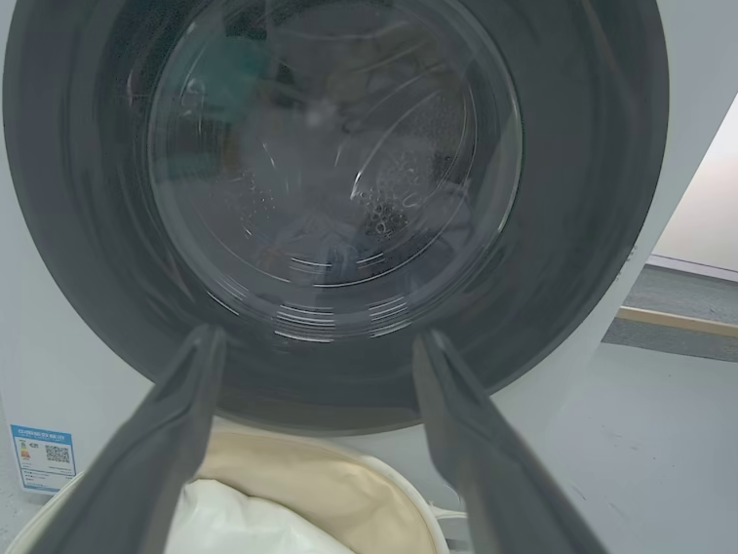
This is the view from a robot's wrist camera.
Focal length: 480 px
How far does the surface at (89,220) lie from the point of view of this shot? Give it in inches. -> 14.8
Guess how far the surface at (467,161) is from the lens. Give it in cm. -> 42.9
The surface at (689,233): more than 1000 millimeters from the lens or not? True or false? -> true
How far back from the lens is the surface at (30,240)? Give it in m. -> 0.400
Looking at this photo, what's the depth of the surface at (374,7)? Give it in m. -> 0.363
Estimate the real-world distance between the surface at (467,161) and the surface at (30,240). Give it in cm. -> 39.2
